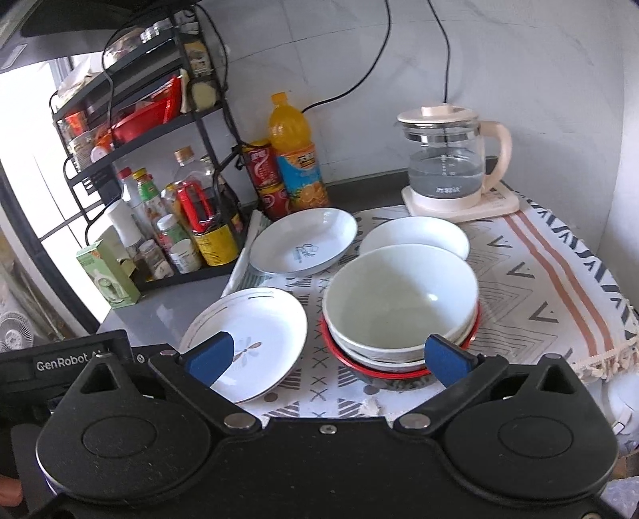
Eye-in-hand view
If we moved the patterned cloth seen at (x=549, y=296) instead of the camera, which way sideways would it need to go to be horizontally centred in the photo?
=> left
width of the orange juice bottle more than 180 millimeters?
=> No
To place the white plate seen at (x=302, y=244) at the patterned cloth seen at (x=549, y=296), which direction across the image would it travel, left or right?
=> right
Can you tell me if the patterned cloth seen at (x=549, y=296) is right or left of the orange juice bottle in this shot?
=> right
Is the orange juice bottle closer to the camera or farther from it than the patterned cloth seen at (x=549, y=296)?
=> farther
